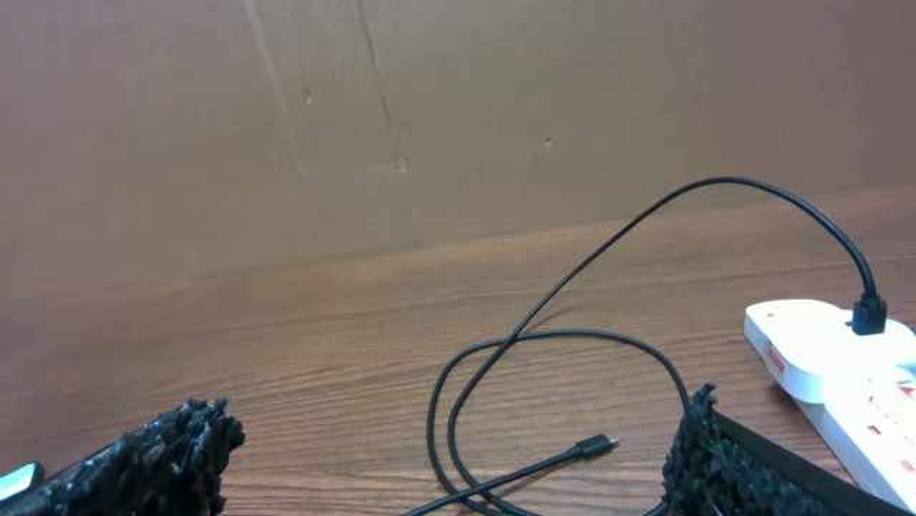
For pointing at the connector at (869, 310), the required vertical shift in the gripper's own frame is down.
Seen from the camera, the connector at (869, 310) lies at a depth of 25.6 cm.
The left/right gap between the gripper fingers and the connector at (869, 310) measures 23.1 cm to the right.
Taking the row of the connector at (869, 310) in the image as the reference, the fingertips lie below it.
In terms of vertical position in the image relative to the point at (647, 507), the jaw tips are further up.
